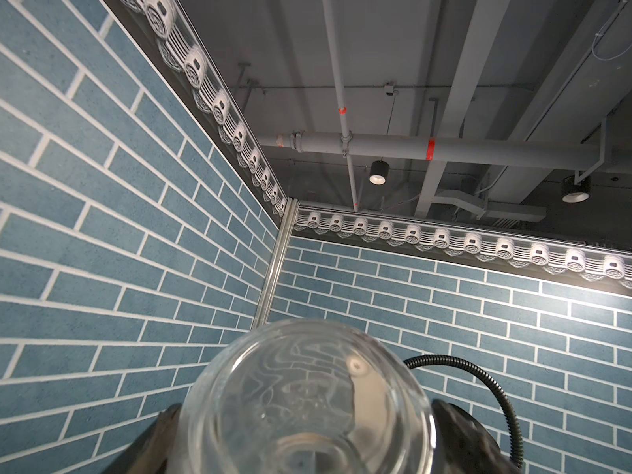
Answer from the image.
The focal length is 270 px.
- Tell me the distance from the viewpoint to the spot at pixel (x=139, y=266). Report lengths in centimetres.
- 41.6 centimeters.
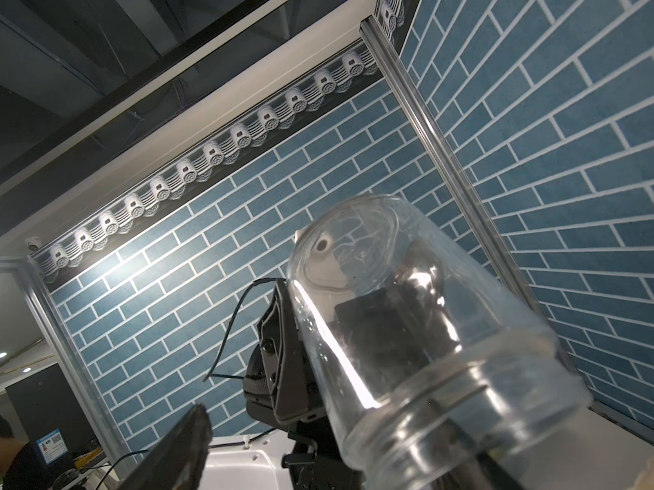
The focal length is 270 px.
- Tell me the distance from the viewpoint to the spot at pixel (x=334, y=64). Report lengths in centimetres.
- 71.0 centimeters.
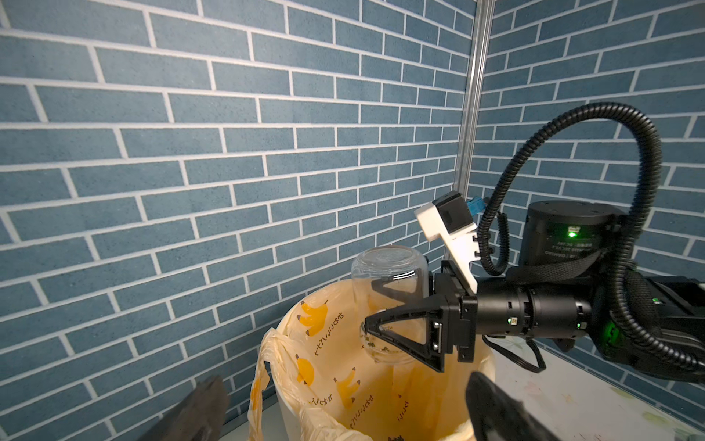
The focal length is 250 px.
- Tell me the distance from the viewpoint to the spot at pixel (x=219, y=276). Report lengths in centimetres.
- 45.2 centimeters.
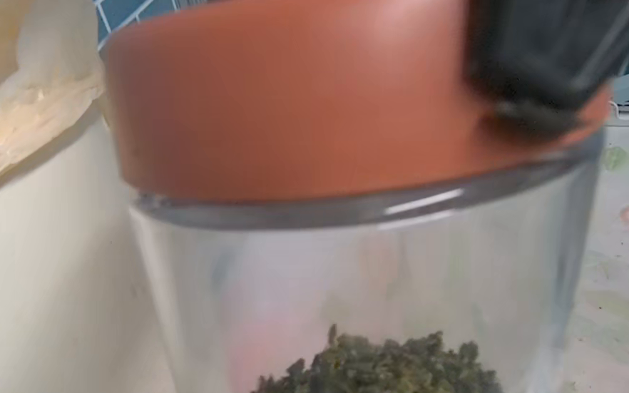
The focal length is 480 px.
- Tell me the distance from the viewpoint to the spot at pixel (x=73, y=312). Report lengths in centimetres.
- 18.0 centimeters.
